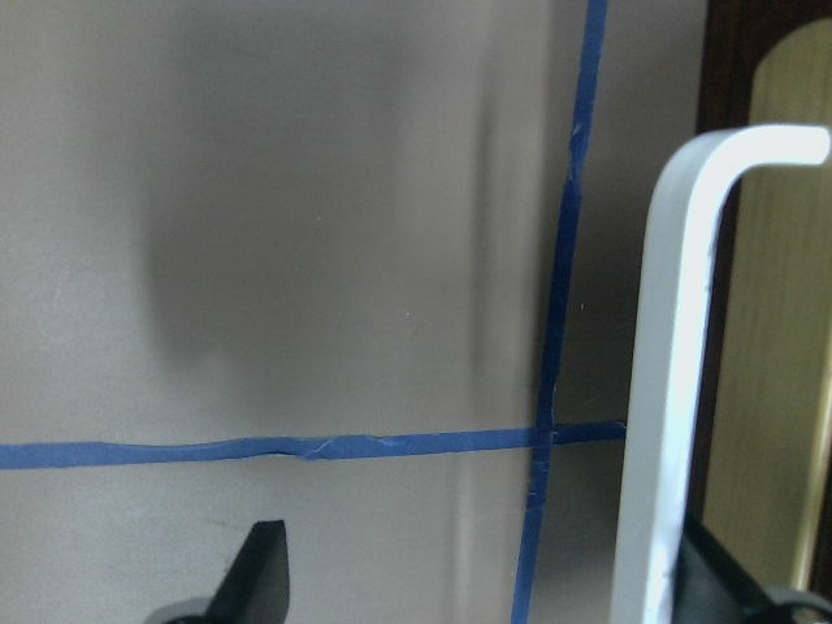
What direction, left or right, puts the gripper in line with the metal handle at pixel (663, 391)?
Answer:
right
